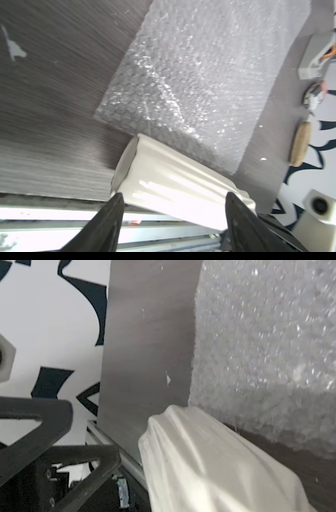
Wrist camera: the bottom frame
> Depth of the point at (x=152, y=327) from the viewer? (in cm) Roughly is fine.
43
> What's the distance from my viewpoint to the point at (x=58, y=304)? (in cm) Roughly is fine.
70
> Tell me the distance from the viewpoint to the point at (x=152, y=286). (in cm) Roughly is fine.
44
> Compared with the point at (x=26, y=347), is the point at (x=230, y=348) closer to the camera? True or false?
true
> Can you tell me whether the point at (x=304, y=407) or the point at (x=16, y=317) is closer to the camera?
point at (x=304, y=407)
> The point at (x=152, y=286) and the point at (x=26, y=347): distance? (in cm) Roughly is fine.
35
